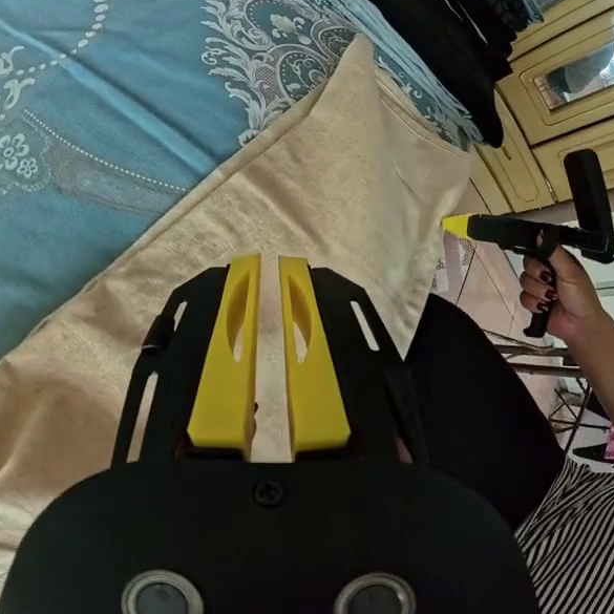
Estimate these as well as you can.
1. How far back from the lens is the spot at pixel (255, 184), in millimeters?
310
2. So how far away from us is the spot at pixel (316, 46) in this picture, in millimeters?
360
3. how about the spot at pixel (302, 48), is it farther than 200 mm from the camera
yep
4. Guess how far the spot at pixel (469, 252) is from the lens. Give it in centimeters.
177
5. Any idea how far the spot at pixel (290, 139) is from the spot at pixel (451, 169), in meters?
0.33
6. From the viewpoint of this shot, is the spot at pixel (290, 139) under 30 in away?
yep
